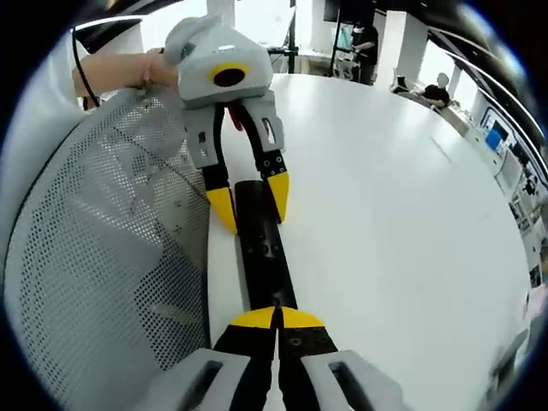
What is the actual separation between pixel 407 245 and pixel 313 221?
0.120 metres

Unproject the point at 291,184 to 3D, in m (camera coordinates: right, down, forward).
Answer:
(0.020, -0.043, 0.213)

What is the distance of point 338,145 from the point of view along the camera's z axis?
264mm

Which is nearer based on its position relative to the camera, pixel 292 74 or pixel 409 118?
pixel 409 118

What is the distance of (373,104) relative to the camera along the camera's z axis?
42.2 centimetres

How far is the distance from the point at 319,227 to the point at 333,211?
2.8 centimetres

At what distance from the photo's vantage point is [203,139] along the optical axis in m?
0.144

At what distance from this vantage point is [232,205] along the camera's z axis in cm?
16.4

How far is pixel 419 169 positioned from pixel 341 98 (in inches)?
12.06

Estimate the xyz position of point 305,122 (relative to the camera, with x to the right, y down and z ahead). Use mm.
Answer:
(58, -188, 304)

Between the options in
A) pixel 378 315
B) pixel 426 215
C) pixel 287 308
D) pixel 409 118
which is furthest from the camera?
pixel 409 118

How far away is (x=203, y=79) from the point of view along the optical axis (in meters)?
0.094

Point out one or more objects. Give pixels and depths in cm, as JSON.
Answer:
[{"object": "remote control", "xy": [264, 248], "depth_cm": 15.2}]

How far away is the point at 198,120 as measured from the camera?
0.134 metres

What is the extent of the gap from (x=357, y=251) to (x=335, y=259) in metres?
0.027

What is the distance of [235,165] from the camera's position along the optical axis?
0.231 m

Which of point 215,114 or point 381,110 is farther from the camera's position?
point 381,110

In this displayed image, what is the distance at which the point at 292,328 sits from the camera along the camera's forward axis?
3.07 inches
